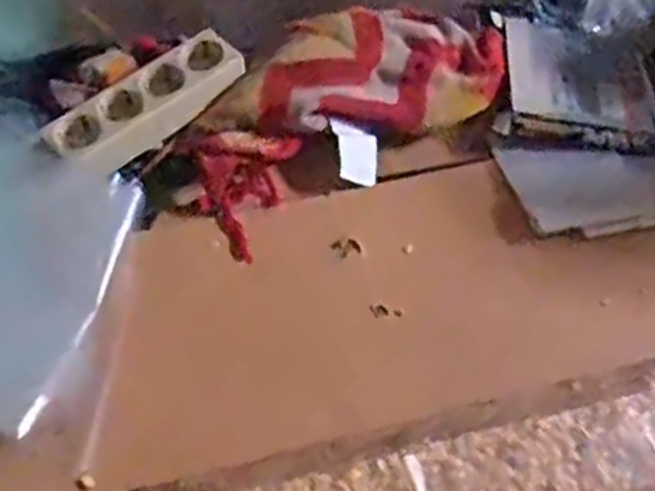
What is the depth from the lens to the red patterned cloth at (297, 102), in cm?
79.9
